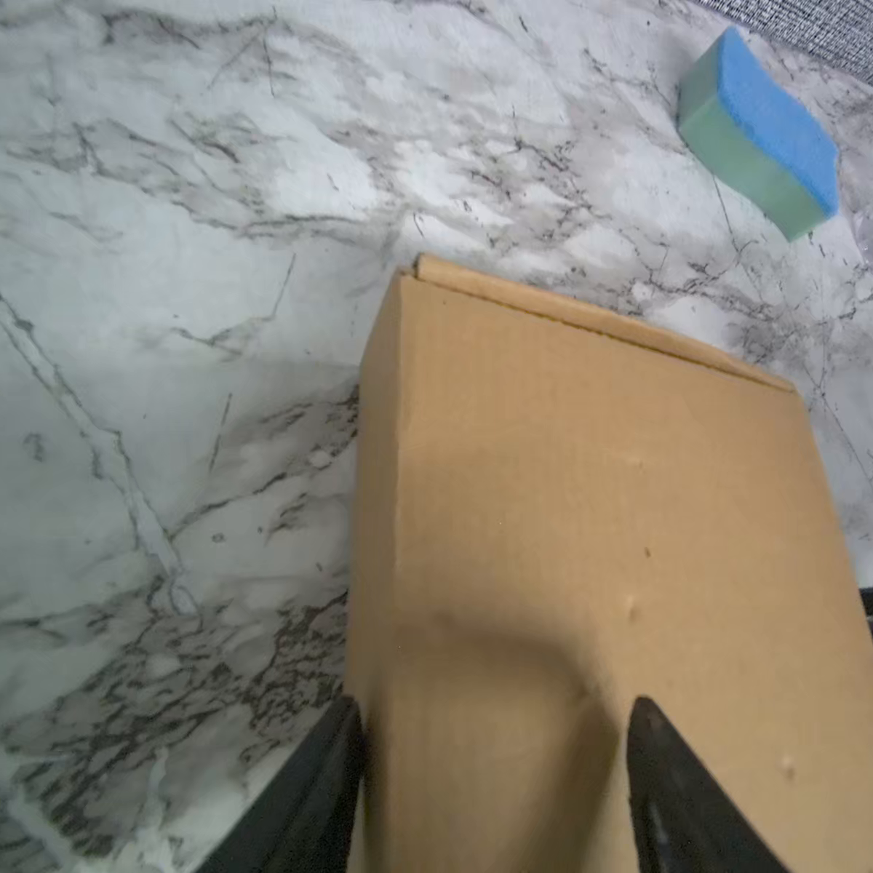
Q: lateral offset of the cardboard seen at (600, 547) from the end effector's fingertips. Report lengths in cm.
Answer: The left/right gap between the gripper fingers and the cardboard seen at (600, 547) measures 2.5 centimetres right.
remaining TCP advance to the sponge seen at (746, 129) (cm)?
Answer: Projected onto the approach axis, the distance from the fingertips to the sponge seen at (746, 129) comes to 25.4 centimetres.
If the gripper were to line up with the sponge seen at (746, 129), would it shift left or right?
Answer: To grasp the sponge seen at (746, 129), the jaws have to slide right.
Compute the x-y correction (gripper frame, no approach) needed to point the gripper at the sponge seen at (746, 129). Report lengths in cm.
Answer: To center the sponge seen at (746, 129) on the tool axis, the gripper moves 14.4 centimetres right and 11.5 centimetres up.
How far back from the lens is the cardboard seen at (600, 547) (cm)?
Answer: The estimated depth of the cardboard seen at (600, 547) from the camera is 10.8 centimetres.
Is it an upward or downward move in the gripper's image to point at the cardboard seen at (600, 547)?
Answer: To line up on the cardboard seen at (600, 547), the camera view shows the gripper should go up.
